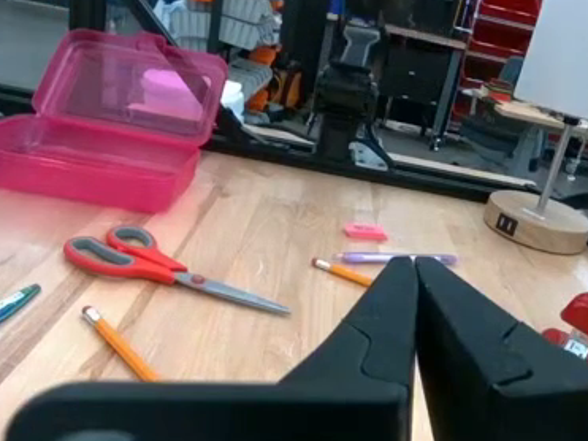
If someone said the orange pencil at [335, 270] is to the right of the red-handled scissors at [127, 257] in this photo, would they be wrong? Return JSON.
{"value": "no"}
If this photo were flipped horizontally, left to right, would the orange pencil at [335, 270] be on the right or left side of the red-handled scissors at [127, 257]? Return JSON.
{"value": "left"}
